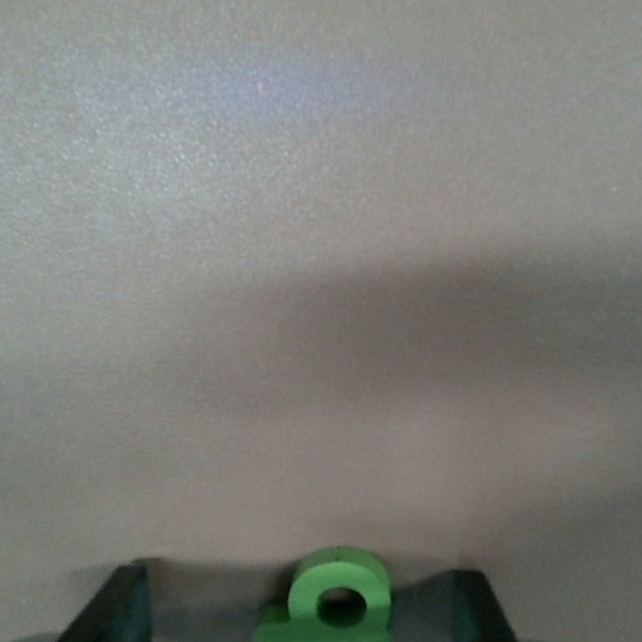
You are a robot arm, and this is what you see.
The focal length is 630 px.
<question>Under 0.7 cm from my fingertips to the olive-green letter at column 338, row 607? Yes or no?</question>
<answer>no</answer>
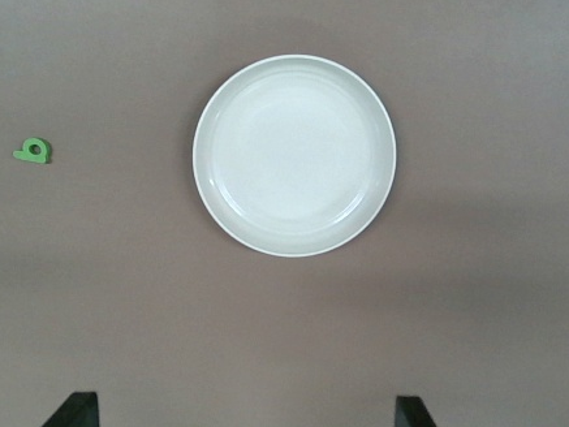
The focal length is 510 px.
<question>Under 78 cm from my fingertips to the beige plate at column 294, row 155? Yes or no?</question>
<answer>yes</answer>
